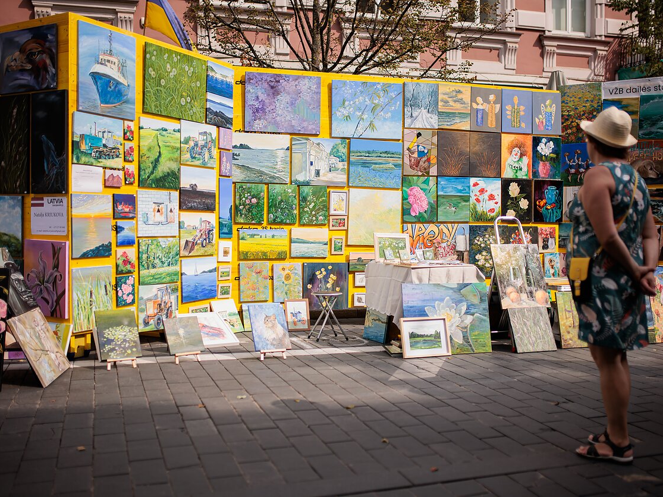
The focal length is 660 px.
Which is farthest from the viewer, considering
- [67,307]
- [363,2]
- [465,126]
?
[363,2]

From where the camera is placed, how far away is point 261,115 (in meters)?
8.85

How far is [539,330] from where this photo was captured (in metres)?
7.48

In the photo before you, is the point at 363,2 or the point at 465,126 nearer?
the point at 465,126

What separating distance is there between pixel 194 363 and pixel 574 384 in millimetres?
3563

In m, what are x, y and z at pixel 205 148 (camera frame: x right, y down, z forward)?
(-1.57, -1.24, 8.23)

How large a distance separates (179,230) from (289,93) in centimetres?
251

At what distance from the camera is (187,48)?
890 cm

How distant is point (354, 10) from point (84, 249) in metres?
11.8

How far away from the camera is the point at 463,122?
964 cm

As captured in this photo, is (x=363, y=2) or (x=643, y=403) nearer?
(x=643, y=403)

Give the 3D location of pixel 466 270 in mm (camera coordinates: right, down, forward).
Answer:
(1583, 262, 7745)

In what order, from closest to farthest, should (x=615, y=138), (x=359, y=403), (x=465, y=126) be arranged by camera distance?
(x=615, y=138) < (x=359, y=403) < (x=465, y=126)

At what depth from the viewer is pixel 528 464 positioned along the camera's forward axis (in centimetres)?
387

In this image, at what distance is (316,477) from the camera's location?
363 centimetres

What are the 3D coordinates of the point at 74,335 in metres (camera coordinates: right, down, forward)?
(-2.62, 0.89, 6.75)

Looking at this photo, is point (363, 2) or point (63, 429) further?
point (363, 2)

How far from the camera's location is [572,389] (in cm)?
566

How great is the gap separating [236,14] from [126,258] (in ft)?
32.8

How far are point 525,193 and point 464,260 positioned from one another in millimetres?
1434

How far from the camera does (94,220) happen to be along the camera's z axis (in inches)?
270

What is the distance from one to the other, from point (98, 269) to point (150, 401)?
2260 millimetres

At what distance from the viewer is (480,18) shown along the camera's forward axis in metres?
17.6
